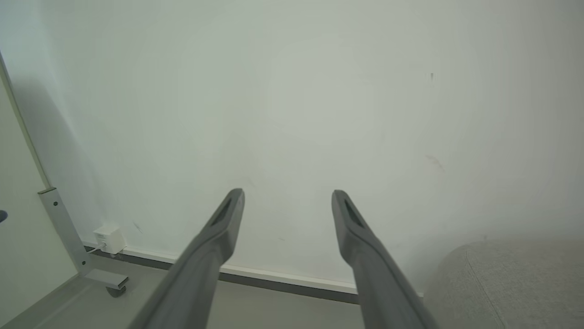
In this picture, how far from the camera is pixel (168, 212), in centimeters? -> 74 centimeters
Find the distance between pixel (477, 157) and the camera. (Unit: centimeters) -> 43 centimeters
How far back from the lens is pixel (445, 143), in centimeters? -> 44 centimeters
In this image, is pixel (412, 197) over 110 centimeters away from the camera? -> no
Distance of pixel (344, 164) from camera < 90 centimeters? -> yes
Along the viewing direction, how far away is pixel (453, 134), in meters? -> 0.43 meters
